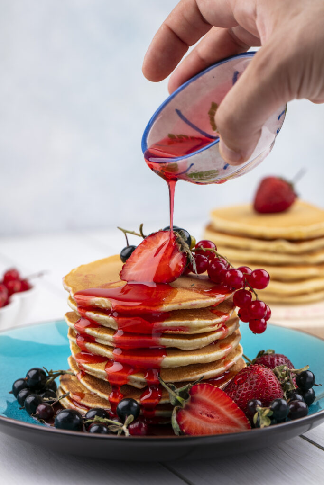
* **camera-to-spot at 145,264 distance:** 493 mm.
* **true distance the whole strawberry near 254,386 to the golden pancake near 103,390:** 87 mm.
* **the stack of pancakes near 150,344 camera range:** 471 mm.
* **distance from camera to the whole strawberry near 254,386:** 470 mm.
* **range to the sliced strawberry near 210,412:** 441 mm.
* **range to the spot at 139,290:** 483 mm.
* **the golden pancake near 103,390 distance to camera:** 490 mm.
* **the spot at 115,308 depth estimate:** 469 mm.
